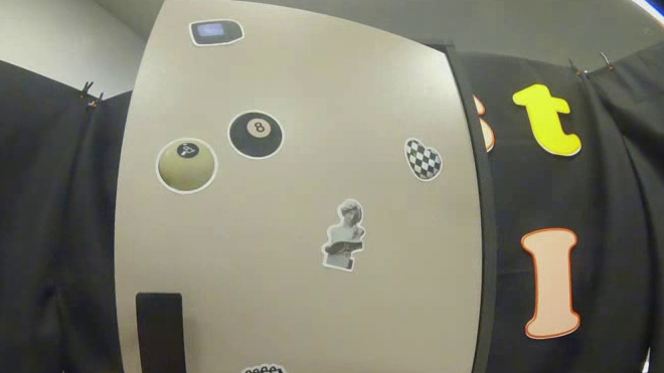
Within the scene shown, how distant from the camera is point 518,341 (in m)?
0.62

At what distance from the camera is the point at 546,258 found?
66.9 centimetres

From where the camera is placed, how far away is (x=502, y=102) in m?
0.82

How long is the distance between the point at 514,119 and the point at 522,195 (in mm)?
254

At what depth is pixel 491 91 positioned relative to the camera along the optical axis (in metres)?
0.83

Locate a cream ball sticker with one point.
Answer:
(186,165)

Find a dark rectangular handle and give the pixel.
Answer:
(161, 347)

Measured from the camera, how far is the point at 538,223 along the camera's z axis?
27.65 inches

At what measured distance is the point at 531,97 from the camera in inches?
31.33

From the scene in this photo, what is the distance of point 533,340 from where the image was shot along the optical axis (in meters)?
0.61

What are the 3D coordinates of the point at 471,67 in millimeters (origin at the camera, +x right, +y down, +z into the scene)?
(435, -445, 873)

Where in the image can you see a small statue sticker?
[345, 236]

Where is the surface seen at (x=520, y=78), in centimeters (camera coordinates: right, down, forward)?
(59.0, -42.2, 82.5)

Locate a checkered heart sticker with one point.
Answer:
(424, 159)

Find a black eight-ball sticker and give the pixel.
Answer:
[256,135]

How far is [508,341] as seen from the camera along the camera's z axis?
0.63 metres

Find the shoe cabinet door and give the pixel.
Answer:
(299, 291)
